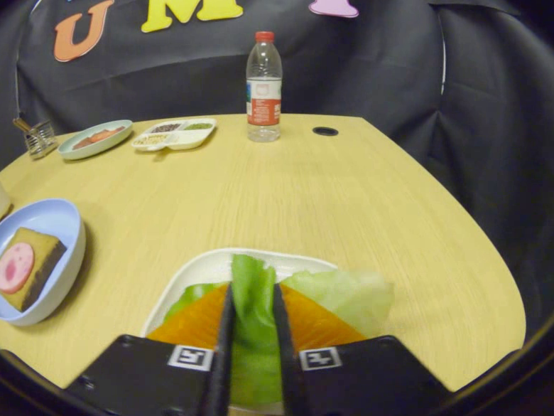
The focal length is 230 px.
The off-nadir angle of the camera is 49 degrees.
